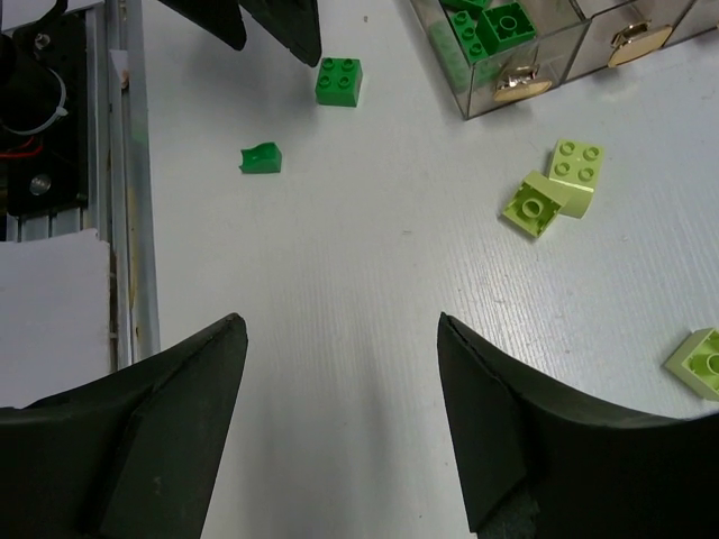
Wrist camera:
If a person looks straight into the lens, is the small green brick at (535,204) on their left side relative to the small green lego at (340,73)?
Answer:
Yes.
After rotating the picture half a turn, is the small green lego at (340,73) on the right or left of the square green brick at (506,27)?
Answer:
Right.
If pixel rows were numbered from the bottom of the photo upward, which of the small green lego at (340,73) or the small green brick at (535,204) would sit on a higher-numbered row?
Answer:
The small green lego.
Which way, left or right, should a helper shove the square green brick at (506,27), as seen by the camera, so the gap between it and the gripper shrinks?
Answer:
Left.
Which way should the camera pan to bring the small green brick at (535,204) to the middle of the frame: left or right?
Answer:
Right.
